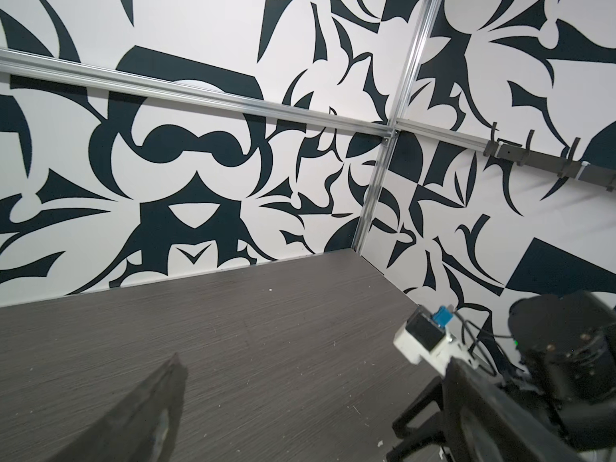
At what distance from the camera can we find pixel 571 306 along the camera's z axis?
8.25 inches

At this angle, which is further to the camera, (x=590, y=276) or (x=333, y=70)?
(x=333, y=70)

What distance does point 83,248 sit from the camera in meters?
0.571

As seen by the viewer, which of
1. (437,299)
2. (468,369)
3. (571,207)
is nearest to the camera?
(468,369)

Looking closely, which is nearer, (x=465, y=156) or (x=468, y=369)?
(x=468, y=369)

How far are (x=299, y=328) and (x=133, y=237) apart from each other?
1.394 feet

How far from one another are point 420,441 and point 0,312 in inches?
28.36

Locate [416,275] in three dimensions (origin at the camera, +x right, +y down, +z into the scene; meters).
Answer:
(0.355, 0.132, 0.868)

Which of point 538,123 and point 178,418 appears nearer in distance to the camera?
point 178,418

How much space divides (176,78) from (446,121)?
0.698 metres

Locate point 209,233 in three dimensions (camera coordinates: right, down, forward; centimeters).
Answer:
(-25.9, 0.4, 71.1)

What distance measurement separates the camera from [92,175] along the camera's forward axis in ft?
1.725

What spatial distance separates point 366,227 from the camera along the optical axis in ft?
3.347

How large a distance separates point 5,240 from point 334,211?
30.83 inches

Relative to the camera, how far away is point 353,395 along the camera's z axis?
0.509 meters

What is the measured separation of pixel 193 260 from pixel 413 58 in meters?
0.848

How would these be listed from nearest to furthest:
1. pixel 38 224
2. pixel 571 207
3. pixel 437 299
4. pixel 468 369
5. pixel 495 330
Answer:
pixel 468 369 < pixel 38 224 < pixel 571 207 < pixel 495 330 < pixel 437 299

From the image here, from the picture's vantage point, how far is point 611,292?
1.701ft

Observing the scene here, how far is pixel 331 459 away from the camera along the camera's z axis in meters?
0.412

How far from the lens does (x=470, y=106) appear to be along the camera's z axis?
698 millimetres

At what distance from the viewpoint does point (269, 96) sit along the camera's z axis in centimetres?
63.7

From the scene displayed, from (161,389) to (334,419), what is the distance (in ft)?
1.546

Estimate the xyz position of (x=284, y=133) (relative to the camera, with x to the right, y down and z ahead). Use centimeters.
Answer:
(-6.0, -24.4, 70.5)
